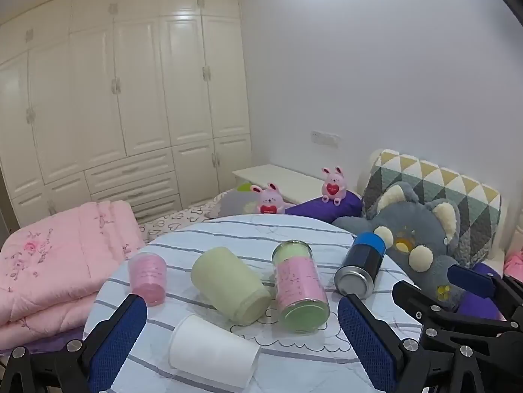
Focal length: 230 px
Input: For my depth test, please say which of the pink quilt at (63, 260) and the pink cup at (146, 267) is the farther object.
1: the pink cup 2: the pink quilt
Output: 2
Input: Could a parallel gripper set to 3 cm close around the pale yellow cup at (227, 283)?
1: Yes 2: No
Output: 2
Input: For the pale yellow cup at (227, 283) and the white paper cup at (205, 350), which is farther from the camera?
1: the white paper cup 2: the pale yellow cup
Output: 2
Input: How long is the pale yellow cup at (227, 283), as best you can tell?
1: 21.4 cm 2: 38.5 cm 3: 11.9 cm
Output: 3
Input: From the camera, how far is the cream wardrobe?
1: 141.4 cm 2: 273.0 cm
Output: 1
